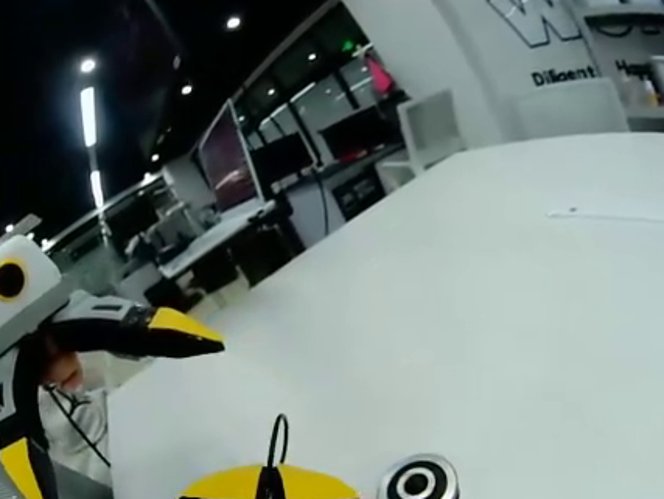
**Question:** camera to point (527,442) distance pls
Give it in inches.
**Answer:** 5.4 in, roughly.

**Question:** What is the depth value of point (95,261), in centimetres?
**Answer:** Roughly 372.3 cm from the viewpoint.

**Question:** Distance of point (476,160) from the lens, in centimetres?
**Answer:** Maybe 82.2 cm.

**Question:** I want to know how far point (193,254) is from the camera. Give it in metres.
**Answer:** That's 0.636 m.

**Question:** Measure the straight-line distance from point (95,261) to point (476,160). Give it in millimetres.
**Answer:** About 4671 mm, straight-line.

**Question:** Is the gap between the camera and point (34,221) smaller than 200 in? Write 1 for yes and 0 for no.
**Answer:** 1

